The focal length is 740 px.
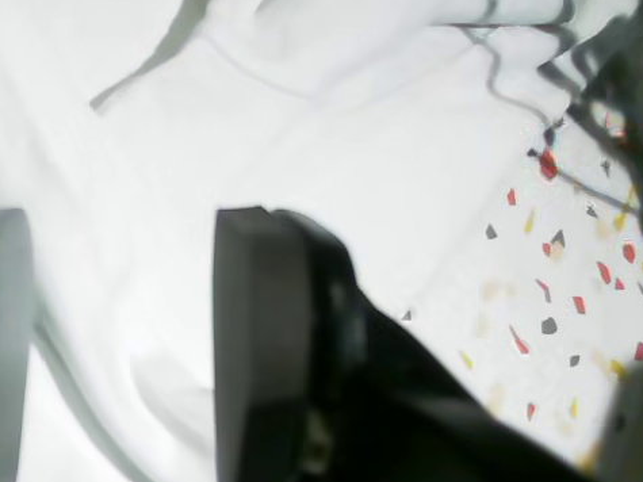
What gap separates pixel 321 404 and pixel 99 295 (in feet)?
0.409

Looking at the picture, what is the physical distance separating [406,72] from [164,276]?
13.5cm

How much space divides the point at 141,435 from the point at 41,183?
2.94 inches

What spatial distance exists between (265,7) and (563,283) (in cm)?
16.1

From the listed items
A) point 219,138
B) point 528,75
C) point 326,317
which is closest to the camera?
point 326,317

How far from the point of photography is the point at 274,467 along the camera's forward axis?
3.53 inches

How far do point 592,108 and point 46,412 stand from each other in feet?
0.928

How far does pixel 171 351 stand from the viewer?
20.5 cm

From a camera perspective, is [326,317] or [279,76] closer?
[326,317]

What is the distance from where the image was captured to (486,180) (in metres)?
0.309

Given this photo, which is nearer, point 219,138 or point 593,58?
point 219,138

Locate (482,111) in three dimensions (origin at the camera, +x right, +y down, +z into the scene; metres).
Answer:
(0.060, -0.049, 0.318)

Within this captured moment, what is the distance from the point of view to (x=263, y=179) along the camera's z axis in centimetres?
24.2

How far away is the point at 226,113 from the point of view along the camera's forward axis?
24.0 cm

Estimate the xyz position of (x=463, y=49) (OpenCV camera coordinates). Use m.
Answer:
(0.053, -0.075, 0.322)

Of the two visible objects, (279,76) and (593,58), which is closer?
(279,76)

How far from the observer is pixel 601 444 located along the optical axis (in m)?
0.310

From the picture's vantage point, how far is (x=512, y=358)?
0.955ft

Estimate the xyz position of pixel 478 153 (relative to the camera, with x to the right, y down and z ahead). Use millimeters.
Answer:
(57, -32, 310)

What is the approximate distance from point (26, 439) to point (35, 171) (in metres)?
0.073

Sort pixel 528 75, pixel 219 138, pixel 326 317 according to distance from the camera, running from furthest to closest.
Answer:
pixel 528 75, pixel 219 138, pixel 326 317

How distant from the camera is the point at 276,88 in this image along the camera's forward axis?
0.839ft

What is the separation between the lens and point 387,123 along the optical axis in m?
0.284
